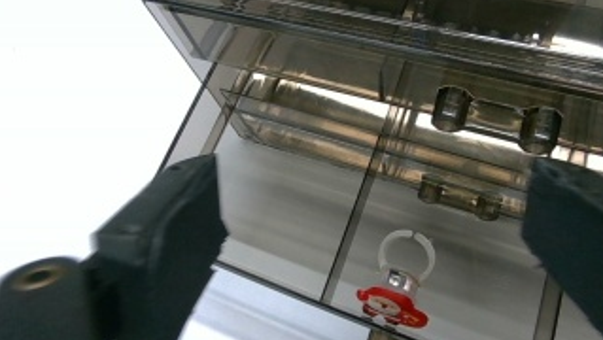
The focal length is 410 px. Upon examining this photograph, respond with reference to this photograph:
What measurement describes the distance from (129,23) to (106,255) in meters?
0.260

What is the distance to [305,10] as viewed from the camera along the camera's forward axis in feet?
0.396

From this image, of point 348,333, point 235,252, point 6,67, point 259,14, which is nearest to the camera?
point 259,14

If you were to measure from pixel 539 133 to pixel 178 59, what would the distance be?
0.218 meters

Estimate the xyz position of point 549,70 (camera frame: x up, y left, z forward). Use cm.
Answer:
(2.5, -6.3, 9.8)

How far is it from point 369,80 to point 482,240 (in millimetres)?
100

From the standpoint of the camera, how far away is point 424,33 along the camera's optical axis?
0.361 feet

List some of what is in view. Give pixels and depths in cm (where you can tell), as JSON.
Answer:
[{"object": "red charm", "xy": [397, 289], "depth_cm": 13.0}, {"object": "lowest drawer", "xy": [388, 246]}]

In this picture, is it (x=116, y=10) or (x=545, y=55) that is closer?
(x=545, y=55)

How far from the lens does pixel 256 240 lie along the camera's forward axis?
205 millimetres

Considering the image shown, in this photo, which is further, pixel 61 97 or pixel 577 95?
pixel 61 97

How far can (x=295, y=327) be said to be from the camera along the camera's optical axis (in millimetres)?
185

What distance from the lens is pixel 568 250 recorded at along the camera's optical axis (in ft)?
0.247

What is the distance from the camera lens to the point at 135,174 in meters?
0.234

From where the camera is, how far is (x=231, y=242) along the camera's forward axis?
0.207m

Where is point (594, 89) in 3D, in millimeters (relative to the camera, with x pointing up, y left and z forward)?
(20, -73, 95)

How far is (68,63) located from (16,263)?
0.129 meters

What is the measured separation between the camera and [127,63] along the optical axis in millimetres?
269
